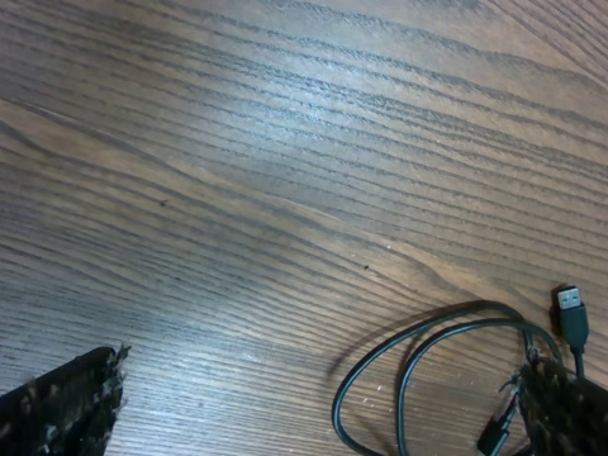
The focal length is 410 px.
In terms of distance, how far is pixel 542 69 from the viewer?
202 millimetres

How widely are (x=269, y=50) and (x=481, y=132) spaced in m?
0.113

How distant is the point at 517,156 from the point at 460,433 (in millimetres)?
183

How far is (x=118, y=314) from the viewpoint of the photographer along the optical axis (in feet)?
0.626

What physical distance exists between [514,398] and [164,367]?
22.4 cm

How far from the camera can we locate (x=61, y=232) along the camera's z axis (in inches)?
6.90

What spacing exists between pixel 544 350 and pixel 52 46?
30.9 centimetres

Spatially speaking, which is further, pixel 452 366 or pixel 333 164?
pixel 452 366

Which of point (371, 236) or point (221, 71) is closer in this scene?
point (221, 71)

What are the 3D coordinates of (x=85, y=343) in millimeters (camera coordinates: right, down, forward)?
(-99, 53, 191)

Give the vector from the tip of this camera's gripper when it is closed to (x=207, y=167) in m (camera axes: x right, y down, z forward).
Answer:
(-0.046, -0.060, 0.086)

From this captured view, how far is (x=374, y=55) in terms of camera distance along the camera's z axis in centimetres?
18.2

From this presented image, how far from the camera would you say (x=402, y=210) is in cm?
20.8

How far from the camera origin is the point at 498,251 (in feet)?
0.752

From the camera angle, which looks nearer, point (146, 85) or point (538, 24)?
point (146, 85)

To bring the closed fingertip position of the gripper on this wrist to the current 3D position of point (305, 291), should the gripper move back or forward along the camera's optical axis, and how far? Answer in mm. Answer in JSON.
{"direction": "forward", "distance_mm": 113}

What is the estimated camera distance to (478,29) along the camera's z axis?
18.9cm

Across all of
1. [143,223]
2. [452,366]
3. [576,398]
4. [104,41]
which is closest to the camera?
[576,398]

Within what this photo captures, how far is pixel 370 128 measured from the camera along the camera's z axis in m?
0.191

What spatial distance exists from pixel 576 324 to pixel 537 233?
0.238ft

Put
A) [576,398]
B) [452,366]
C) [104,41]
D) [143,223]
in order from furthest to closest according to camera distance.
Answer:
[452,366] → [143,223] → [104,41] → [576,398]

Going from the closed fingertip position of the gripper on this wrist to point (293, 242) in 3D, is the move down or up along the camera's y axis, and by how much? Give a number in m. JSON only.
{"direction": "up", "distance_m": 0.027}

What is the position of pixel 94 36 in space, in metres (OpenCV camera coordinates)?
(-0.078, -0.072, 0.158)

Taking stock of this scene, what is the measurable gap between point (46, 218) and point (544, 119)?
0.242 meters

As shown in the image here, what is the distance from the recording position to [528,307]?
0.810ft

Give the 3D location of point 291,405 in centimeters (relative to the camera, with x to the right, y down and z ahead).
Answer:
(-0.6, 9.8, 22.7)

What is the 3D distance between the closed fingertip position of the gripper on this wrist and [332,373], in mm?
140
